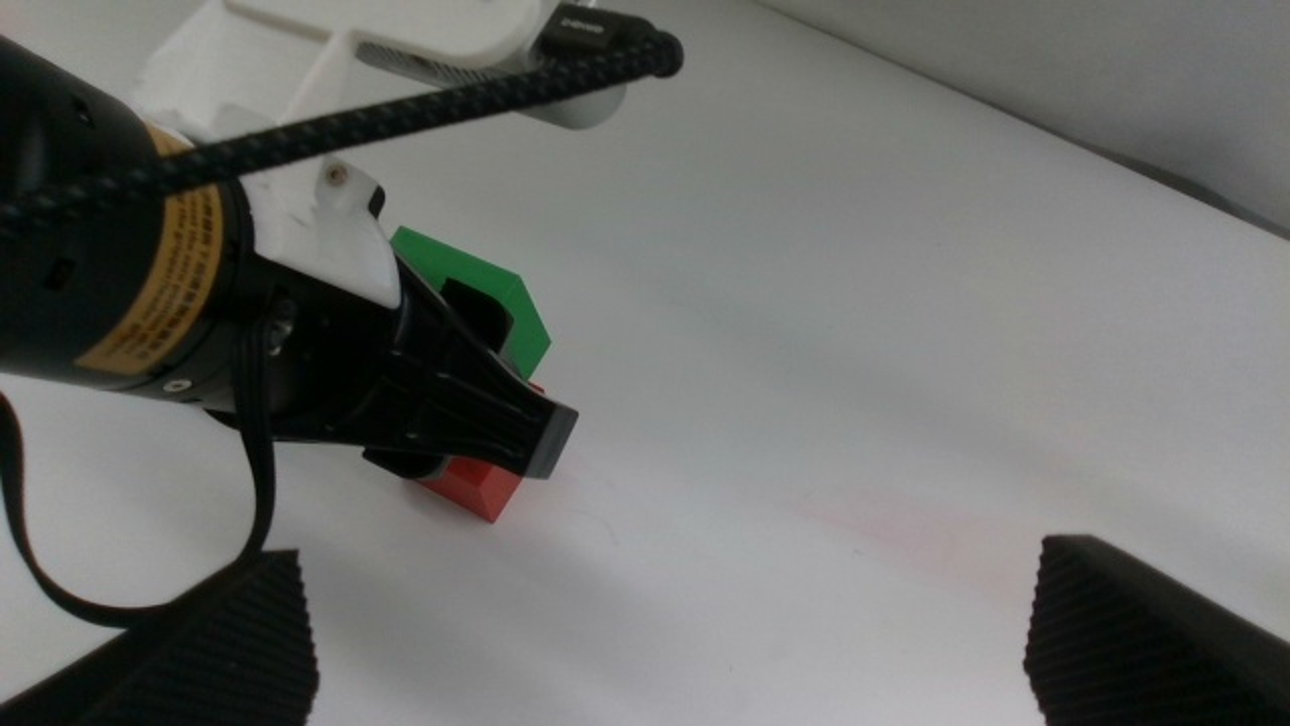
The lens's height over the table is 16.1in.
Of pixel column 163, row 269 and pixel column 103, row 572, pixel column 103, row 572 is lower.
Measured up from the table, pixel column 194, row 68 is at 10.1in.
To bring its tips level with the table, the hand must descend 11.4in.
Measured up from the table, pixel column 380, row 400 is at 7.2in.
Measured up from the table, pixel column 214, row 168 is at 11.1in.
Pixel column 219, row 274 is 9.6in above the table.
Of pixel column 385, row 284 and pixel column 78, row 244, pixel column 385, row 284 is lower.
